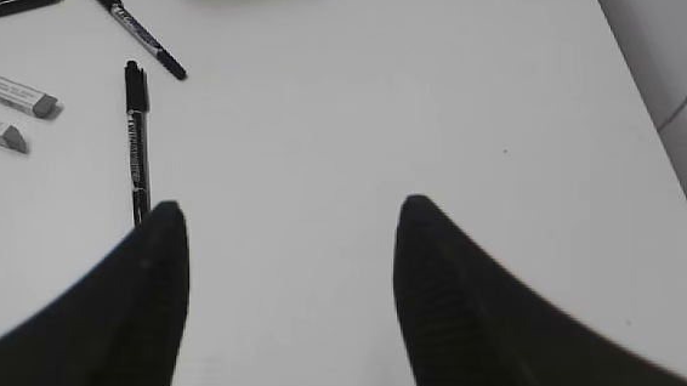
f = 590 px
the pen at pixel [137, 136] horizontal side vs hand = Left
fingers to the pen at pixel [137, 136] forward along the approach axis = 27.0 centimetres
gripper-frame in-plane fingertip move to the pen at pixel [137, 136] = Left by 10.3 centimetres / down by 10.7 centimetres
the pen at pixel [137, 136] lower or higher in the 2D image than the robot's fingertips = Higher
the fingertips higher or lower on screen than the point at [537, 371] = Higher
